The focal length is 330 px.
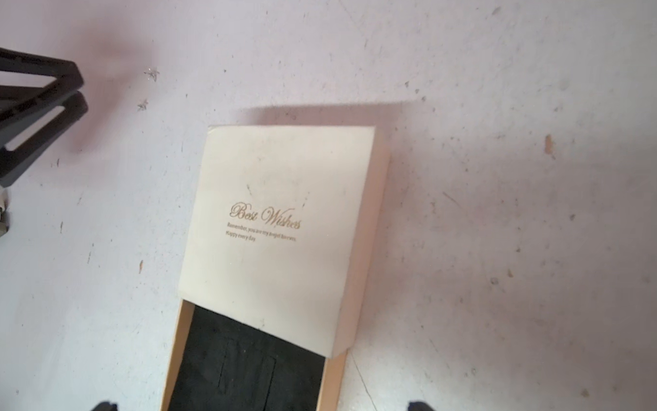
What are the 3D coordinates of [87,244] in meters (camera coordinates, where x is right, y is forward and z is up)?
(-0.213, 0.253, -0.031)

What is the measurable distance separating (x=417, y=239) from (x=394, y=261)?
0.01 m

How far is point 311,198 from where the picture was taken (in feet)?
0.51

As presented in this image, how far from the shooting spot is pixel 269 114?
210mm

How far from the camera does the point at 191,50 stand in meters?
0.24

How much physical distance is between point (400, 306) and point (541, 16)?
13.4 centimetres

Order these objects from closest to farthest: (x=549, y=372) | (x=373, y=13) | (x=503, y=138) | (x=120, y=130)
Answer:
(x=549, y=372) → (x=503, y=138) → (x=373, y=13) → (x=120, y=130)

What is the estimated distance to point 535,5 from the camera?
172 millimetres

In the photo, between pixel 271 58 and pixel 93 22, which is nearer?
pixel 271 58

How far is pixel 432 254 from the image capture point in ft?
0.55

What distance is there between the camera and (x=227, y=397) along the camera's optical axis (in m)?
0.17

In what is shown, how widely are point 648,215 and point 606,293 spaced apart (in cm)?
3.0

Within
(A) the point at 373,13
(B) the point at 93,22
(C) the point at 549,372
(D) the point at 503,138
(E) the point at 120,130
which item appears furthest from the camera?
(B) the point at 93,22

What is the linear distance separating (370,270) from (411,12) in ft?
0.41

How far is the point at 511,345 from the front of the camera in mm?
150

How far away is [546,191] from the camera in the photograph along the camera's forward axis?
0.16m

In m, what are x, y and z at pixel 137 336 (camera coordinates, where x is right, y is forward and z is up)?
(-0.143, 0.217, -0.091)

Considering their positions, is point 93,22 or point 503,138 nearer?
point 503,138

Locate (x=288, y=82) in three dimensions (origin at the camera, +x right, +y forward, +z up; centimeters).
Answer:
(-2.7, 21.0, 7.1)

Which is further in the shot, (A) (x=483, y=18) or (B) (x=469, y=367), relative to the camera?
(A) (x=483, y=18)

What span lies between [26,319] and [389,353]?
350mm

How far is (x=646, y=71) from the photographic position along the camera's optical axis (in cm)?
15.5

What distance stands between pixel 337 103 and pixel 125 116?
0.623 ft
